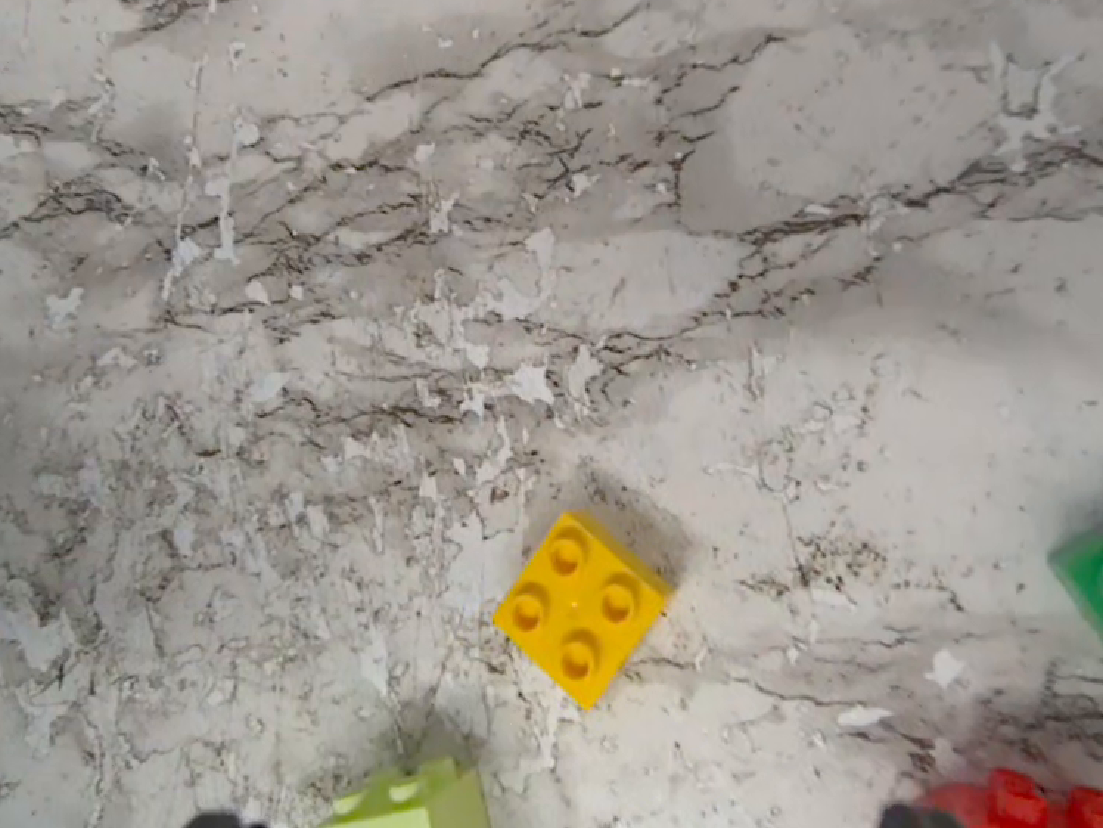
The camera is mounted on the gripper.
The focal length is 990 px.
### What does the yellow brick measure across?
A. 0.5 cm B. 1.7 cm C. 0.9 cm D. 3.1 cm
D.

